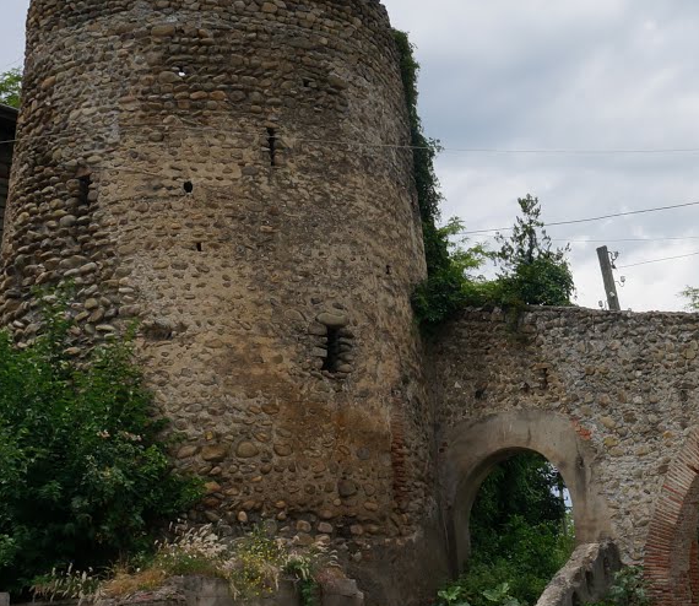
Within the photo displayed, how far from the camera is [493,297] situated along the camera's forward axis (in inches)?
566

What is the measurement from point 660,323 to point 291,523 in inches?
188

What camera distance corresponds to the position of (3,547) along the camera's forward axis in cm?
1023

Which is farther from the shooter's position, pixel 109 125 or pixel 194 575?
pixel 109 125

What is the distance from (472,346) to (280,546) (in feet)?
13.7

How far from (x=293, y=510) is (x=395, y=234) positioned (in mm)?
3973

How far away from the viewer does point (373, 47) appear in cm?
1472

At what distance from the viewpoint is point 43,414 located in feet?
35.9

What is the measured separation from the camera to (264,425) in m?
12.1

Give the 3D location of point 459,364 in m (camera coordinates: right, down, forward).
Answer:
(1.41, 0.79, 14.42)

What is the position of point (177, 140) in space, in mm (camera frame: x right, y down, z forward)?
(-1934, -1828, 13065)

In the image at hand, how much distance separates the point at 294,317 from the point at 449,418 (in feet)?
9.29

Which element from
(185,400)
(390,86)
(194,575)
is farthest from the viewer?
(390,86)

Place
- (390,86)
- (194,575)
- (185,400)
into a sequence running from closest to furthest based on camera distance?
(194,575) → (185,400) → (390,86)

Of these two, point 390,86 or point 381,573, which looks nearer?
point 381,573

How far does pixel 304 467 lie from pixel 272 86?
4.49m

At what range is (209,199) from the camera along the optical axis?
505 inches

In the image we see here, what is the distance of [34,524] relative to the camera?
1060 cm

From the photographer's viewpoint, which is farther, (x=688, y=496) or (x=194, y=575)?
(x=688, y=496)

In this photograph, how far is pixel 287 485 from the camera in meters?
12.0

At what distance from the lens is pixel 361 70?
14366 mm

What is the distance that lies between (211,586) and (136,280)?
3955 mm

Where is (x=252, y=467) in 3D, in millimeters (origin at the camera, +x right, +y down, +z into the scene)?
(-1017, 1729, 11890)
